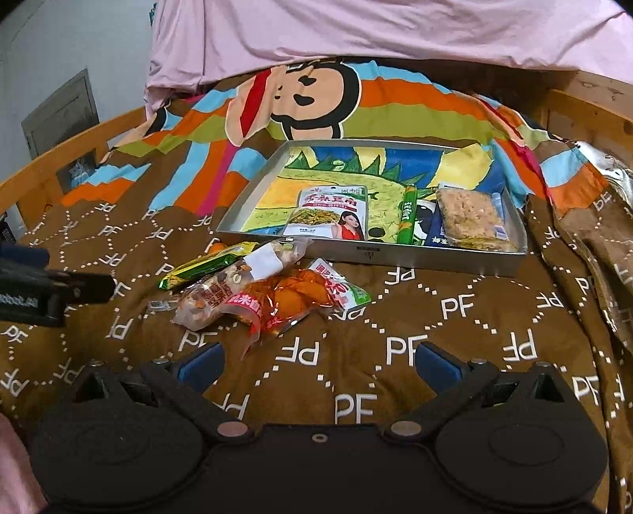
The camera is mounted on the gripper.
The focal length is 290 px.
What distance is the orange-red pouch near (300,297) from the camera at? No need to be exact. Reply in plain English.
26 centimetres.
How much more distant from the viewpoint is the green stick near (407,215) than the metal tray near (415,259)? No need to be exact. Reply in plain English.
The green stick near (407,215) sits 5 centimetres further back.
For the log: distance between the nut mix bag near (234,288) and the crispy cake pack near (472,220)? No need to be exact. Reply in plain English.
I get 26 centimetres.
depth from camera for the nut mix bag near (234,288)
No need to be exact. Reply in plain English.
24 centimetres from the camera.
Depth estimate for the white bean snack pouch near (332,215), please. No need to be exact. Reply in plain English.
That's 34 centimetres.
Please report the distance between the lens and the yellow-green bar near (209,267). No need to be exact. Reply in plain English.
Around 28 centimetres.
